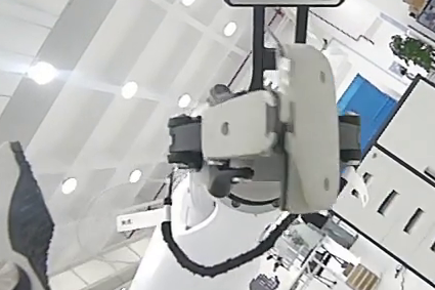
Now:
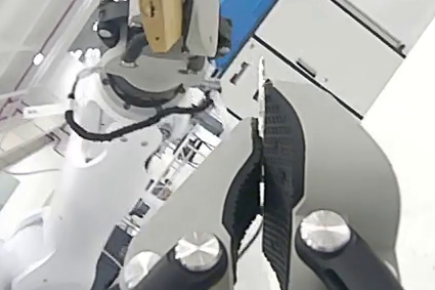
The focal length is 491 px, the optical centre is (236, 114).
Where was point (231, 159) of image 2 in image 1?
moved
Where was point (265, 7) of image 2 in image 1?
[387, 114]
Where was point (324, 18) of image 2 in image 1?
out of view
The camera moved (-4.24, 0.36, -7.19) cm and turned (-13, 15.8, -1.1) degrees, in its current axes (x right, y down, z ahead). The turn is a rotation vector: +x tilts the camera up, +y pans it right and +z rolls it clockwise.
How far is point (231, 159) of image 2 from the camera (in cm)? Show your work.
Match in image 1: it moved, so can't triangulate
Depth ≈ 11.4 cm
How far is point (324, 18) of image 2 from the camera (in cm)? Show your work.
Match in image 1: out of view, so can't triangulate
Depth ≈ 273.4 cm
